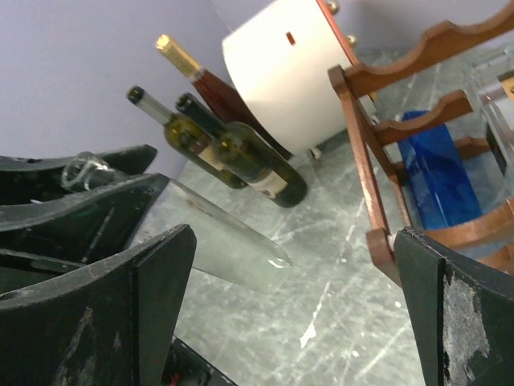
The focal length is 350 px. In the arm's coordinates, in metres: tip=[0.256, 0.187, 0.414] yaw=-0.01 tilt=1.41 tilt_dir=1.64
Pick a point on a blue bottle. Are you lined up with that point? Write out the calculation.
Blue bottle: pixel (438, 173)
Going straight down, the gripper lands at: (436, 340)
Gap right in the image ≈ 0.052 m
Gap up in the image ≈ 0.200 m
Image right, in the arm's axes = (cos(yaw), sin(yaw)) = (cos(-0.01), sin(-0.01)) = (1.000, -0.010)
Image up, in the arm's axes = (-sin(yaw), cos(yaw)) = (0.010, 1.000)
Move = gap right * image right + gap up * image up = 0.052 * (1.000, -0.010) + 0.200 * (0.010, 1.000) = (0.054, 0.199) m
Target = tip + move = (0.256, 0.187) + (0.054, 0.199) = (0.310, 0.386) m
Length of the move = sqrt(0.054^2 + 0.199^2) = 0.206 m
Lined up (within 0.02 m)? 0.206 >= 0.02, so no
